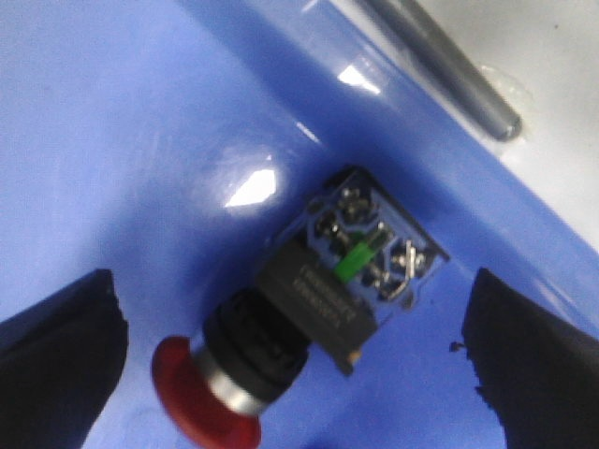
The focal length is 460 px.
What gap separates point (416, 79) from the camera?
0.430 feet

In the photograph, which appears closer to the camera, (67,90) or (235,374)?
(235,374)

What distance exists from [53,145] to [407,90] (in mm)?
105

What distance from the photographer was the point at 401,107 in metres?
0.106

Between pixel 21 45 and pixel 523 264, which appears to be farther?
pixel 21 45

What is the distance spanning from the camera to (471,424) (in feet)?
0.485

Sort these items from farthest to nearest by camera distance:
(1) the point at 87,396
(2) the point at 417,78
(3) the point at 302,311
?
(2) the point at 417,78 > (3) the point at 302,311 > (1) the point at 87,396

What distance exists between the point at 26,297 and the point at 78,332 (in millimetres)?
83

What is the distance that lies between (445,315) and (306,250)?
0.058 metres

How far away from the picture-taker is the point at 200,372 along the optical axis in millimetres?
116

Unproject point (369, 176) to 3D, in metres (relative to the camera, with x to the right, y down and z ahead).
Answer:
(0.017, -0.007, 0.114)

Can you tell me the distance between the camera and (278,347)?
0.379ft

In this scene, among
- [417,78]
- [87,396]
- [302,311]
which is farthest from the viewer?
[417,78]

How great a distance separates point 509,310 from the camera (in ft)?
0.279

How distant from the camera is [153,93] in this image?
0.136 m

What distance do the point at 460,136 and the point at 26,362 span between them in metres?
0.094

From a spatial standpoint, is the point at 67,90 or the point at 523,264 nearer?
the point at 523,264

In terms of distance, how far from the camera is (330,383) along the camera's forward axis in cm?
14.7

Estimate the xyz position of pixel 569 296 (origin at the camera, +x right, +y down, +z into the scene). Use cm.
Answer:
(6.5, 2.2, 11.1)

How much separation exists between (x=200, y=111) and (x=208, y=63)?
14mm

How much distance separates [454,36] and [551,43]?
2.8 centimetres

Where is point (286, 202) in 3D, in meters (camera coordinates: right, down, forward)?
(-0.004, 0.000, 0.138)

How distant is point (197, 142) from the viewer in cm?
13.7
